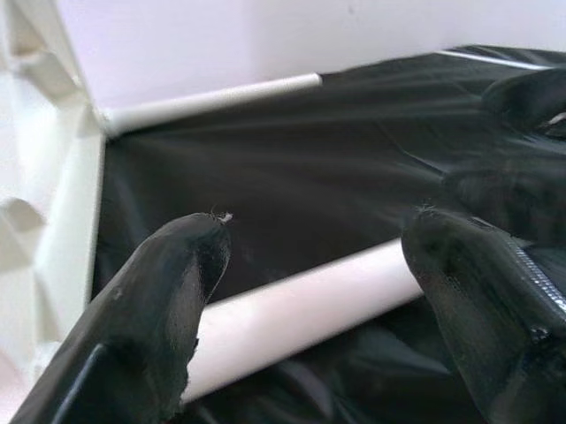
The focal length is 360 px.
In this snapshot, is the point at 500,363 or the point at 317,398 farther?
the point at 317,398

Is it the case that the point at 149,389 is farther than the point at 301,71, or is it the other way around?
the point at 301,71

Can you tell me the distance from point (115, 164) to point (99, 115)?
0.427 ft

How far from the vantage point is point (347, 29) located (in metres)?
0.78

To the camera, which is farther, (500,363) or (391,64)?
(391,64)

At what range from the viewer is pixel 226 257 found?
9.5 centimetres

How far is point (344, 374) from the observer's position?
18.9cm

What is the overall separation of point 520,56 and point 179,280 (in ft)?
3.15

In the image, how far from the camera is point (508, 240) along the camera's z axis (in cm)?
7.2

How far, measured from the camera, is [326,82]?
712 millimetres

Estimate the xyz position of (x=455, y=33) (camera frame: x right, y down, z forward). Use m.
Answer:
(0.408, -0.428, 0.854)

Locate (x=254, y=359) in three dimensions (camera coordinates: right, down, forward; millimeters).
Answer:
(-15, 75, 182)

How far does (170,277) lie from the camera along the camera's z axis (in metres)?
0.07

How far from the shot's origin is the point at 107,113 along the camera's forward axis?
0.54 meters

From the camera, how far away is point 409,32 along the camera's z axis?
2.694 feet

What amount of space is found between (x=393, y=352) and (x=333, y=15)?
0.75 m

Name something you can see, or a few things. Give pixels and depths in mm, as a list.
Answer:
- white table leg [301,309]: 189 mm

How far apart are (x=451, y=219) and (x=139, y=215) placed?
1.015ft
